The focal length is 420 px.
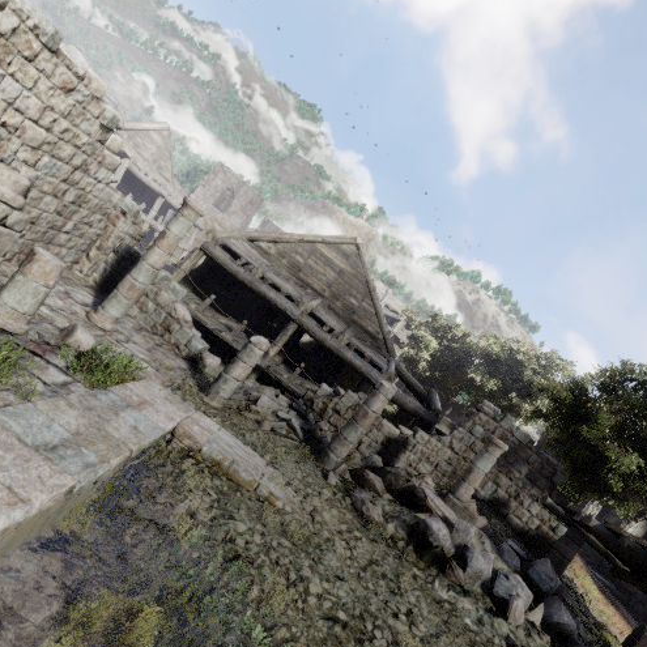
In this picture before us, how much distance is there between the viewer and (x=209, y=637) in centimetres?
455

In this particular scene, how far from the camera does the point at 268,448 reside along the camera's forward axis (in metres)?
10.1

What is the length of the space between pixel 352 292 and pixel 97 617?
605 inches

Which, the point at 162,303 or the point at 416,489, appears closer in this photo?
the point at 416,489

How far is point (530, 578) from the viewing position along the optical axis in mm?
9583

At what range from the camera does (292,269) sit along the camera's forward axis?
18.6m

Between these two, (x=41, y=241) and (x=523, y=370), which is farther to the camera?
(x=523, y=370)

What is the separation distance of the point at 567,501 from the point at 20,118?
18005mm

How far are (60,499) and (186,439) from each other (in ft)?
11.7

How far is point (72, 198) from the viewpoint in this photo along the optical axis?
36.7 ft

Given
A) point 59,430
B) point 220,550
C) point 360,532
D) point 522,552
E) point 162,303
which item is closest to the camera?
point 59,430

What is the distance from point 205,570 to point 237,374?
595cm

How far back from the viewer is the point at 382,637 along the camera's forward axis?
5.98 m

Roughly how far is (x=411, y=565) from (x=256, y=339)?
656 cm

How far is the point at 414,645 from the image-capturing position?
614 centimetres

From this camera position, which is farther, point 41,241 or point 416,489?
point 41,241

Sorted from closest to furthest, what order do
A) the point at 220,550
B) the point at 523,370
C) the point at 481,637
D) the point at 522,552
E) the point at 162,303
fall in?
the point at 220,550
the point at 481,637
the point at 522,552
the point at 162,303
the point at 523,370

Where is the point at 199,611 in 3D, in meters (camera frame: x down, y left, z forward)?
(3.39, 1.45, 4.78)

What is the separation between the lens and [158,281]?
13.8 metres

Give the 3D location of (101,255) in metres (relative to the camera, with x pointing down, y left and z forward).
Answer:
(-2.03, 6.78, 13.48)

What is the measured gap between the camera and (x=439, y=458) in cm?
1359

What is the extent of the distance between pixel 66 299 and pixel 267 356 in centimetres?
664

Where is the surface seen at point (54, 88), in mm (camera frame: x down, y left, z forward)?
(-4556, 5229, 8861)
